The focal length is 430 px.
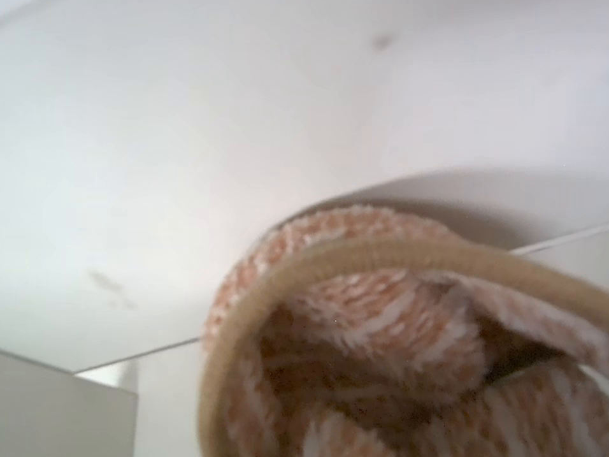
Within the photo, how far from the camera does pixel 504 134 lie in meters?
0.068

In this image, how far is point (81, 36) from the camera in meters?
0.052

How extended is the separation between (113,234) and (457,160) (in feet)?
0.195

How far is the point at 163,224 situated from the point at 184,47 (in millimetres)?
30

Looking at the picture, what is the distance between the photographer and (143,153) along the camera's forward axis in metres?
0.064

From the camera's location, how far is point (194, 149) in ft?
0.213

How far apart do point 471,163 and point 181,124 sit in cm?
4.6

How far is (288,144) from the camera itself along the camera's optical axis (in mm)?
67

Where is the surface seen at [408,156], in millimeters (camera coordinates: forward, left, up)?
(70, -17, 10)

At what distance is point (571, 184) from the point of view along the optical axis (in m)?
0.079

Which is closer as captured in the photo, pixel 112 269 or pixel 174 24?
pixel 174 24

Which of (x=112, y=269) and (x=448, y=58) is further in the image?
(x=112, y=269)

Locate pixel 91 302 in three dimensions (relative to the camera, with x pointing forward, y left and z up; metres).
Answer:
(0.094, 0.047, -0.015)

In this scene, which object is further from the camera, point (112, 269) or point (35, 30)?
point (112, 269)

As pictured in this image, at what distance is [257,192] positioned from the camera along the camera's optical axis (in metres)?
0.073

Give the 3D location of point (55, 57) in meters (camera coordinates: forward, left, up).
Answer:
(0.053, 0.029, 0.018)

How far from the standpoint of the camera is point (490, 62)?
0.056 metres

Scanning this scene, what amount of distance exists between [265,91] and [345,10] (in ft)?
0.045

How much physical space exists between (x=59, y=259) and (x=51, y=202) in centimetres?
1.6

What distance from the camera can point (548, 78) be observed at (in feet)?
0.194
